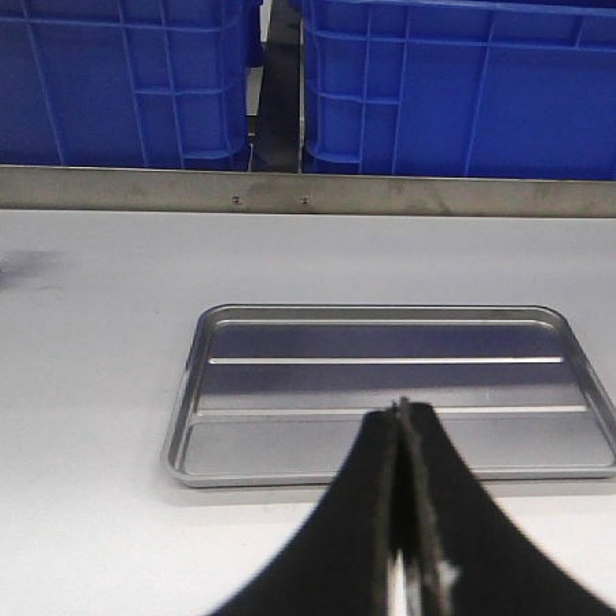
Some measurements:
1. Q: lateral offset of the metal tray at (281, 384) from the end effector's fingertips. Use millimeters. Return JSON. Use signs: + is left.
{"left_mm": 66}
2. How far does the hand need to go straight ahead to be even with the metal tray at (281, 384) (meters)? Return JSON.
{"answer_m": 0.240}
